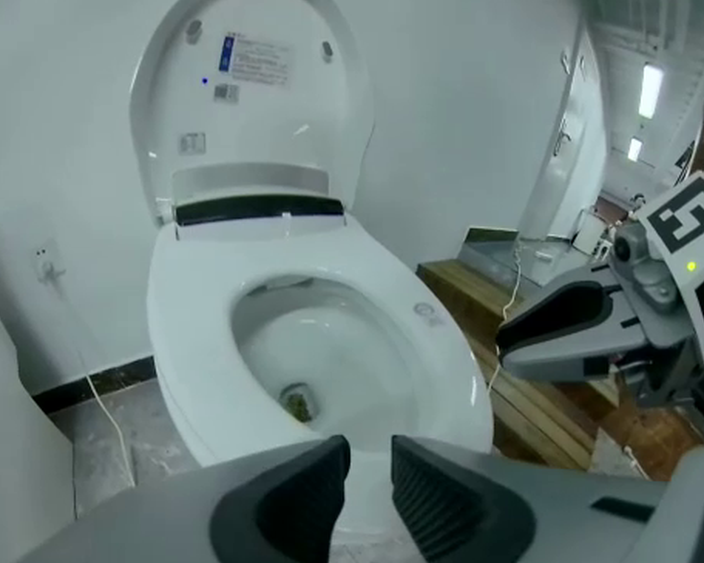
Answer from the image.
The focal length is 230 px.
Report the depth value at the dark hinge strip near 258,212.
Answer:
14.5 in
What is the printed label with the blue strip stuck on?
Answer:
It is on the underside of the raised toilet lid.
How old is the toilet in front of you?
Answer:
Can't tell from the photo.
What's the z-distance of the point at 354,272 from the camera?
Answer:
14.4 in
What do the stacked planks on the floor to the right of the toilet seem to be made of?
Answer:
They seem to be made of wood.
